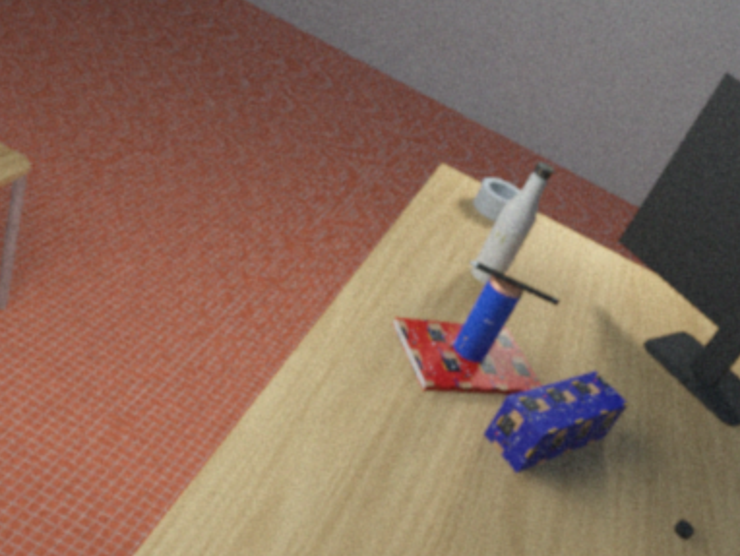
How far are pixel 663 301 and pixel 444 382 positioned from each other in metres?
0.73

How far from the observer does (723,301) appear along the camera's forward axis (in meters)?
1.35

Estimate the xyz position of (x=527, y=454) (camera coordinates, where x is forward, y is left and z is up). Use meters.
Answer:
(0.987, -0.202, -0.226)

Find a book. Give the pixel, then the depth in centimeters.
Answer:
(458,372), 111.5 centimeters

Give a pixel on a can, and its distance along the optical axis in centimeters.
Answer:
(487, 320), 110.1 centimeters

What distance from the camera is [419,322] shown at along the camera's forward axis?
3.880 feet

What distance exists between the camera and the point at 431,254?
1.39 metres

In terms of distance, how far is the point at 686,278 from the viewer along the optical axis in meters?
1.41

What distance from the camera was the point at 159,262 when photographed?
2627 millimetres

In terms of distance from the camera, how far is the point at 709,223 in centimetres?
136.5

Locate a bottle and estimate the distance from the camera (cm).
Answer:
(514, 225), 131.4 cm

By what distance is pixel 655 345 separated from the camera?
4.608 feet

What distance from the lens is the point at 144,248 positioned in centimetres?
265.5

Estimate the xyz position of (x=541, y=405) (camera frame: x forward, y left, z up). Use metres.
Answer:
(1.016, -0.225, -0.169)
